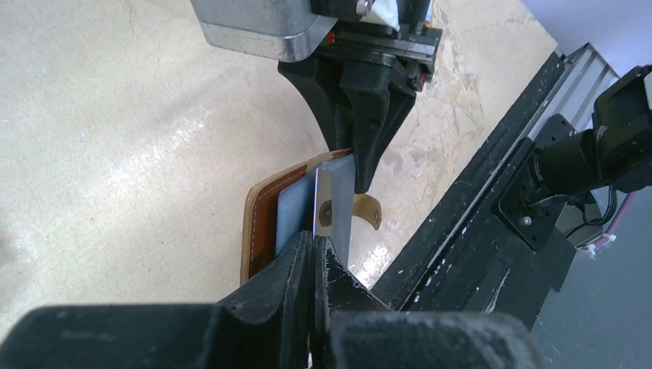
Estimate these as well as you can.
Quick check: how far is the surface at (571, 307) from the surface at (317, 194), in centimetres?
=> ~35.2 centimetres
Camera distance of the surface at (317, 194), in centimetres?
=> Approximately 14.2 centimetres.
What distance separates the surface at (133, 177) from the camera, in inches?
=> I'd say 9.5 inches.
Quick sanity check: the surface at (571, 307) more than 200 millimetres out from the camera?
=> yes
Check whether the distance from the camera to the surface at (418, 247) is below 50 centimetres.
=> yes
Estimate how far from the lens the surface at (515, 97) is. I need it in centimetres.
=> Its depth is about 43.4 centimetres.
